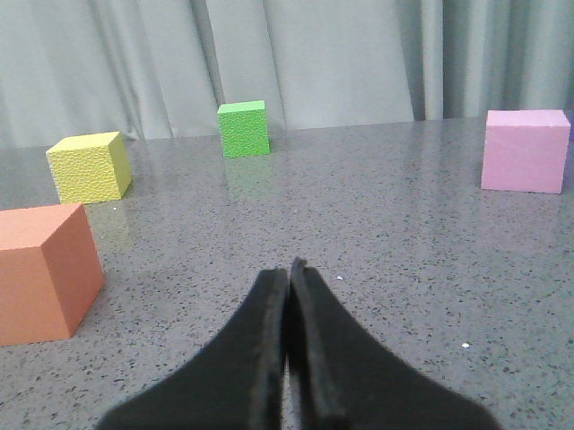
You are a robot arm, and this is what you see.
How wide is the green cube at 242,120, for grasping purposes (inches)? 2.3
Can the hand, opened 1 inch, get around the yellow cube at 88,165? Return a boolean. False
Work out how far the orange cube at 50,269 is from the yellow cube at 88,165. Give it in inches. 8.9
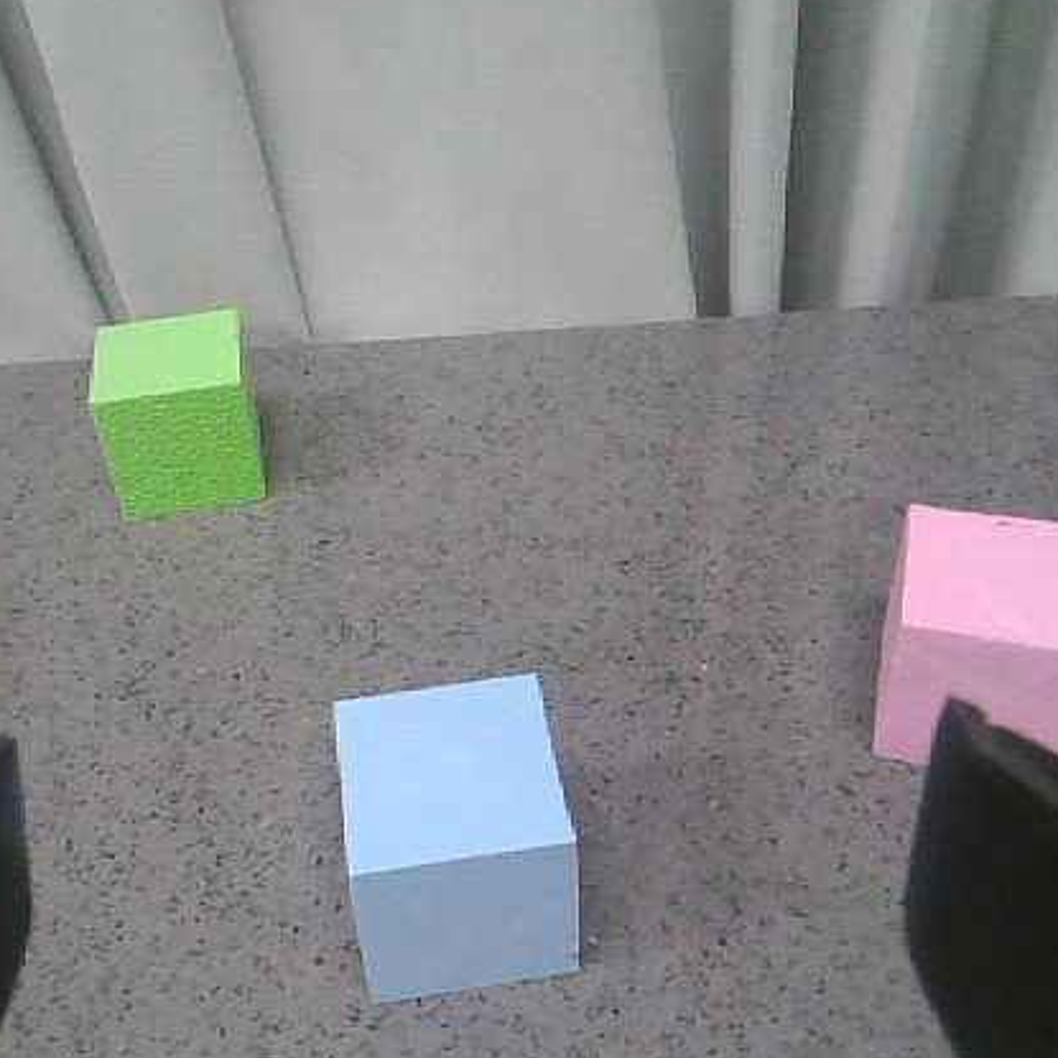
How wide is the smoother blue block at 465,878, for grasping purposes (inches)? 2.2
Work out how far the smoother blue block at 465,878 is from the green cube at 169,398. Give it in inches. 10.0
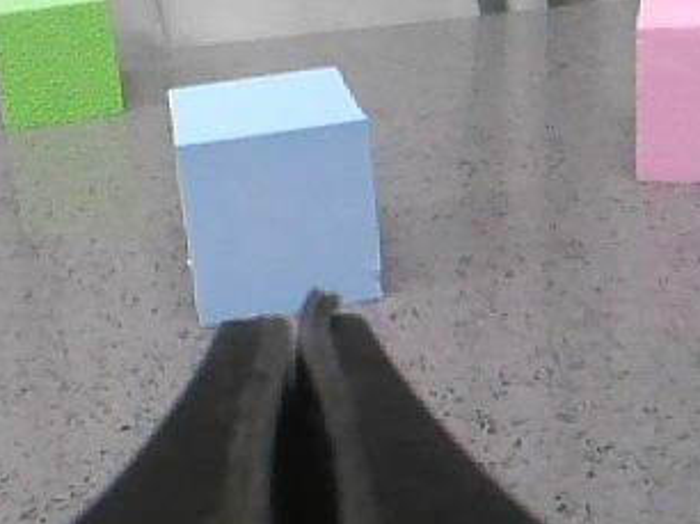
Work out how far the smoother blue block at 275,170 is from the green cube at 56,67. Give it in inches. 10.0
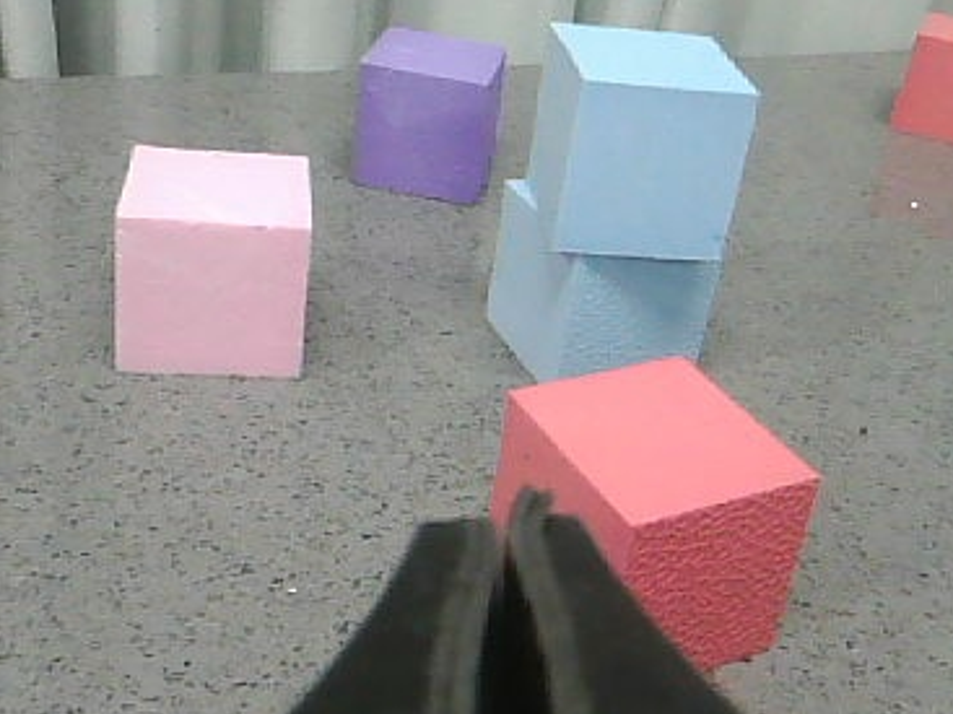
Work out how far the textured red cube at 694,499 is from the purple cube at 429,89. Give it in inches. 11.9
